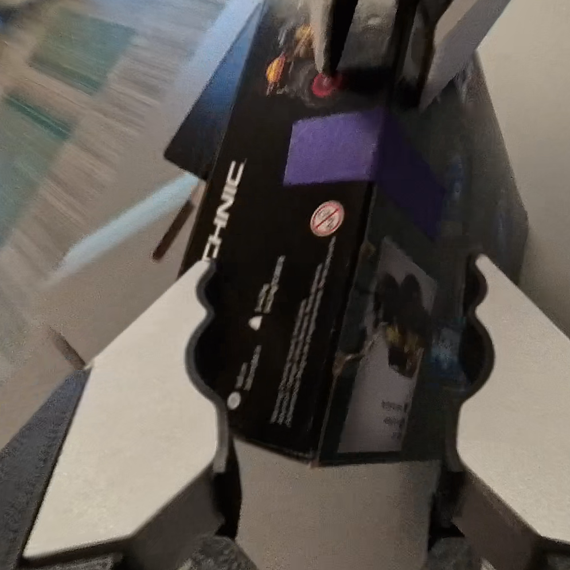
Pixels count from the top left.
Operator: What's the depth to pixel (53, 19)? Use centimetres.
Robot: About 299.0 centimeters from the camera.
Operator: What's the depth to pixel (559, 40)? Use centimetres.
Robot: About 39.2 centimeters from the camera.
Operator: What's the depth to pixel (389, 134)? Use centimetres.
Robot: About 14.4 centimeters from the camera.
